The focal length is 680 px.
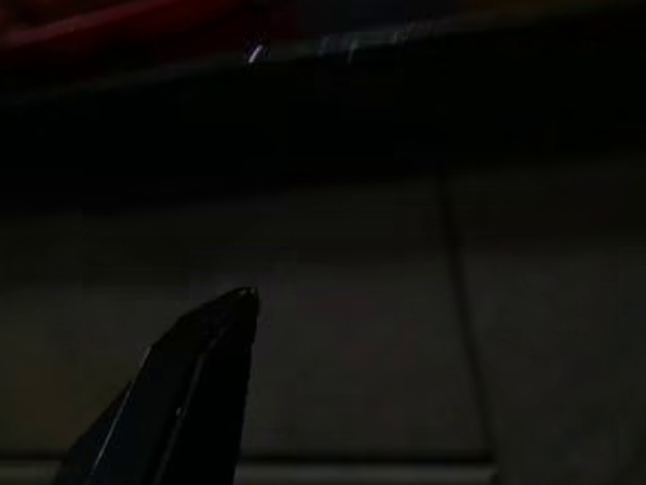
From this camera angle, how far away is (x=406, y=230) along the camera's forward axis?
31.0 cm

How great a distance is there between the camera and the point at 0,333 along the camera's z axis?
0.42 m

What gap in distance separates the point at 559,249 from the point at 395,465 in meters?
0.17

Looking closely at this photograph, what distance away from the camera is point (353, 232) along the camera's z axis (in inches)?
12.52

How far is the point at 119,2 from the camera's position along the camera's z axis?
344 mm

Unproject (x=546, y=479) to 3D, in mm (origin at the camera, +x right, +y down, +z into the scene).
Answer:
(122, 129, 367)

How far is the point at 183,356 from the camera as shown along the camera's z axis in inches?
3.50

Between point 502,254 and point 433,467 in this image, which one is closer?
point 502,254

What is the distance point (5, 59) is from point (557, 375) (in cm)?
29.8

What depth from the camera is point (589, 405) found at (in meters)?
0.33

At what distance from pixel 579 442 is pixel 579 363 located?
0.05 m

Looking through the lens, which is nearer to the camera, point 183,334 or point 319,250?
point 183,334

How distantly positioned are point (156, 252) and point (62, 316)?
8.1 centimetres

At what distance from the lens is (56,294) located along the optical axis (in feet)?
1.28

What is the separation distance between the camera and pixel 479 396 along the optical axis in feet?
1.15

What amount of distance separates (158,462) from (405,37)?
19.9 cm

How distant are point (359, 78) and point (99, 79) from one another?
11.3 cm

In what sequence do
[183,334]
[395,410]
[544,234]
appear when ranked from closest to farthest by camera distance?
[183,334]
[544,234]
[395,410]

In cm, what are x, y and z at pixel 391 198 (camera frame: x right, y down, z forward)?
(3.1, -2.0, 30.3)

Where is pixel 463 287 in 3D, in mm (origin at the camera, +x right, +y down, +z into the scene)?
(66, 21, 318)

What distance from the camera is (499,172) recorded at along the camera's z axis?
0.923 feet

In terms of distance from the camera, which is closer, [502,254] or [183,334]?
[183,334]

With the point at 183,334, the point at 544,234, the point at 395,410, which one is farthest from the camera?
the point at 395,410
